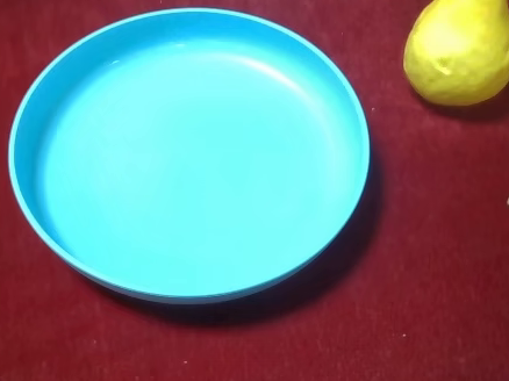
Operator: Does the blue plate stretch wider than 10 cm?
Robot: yep
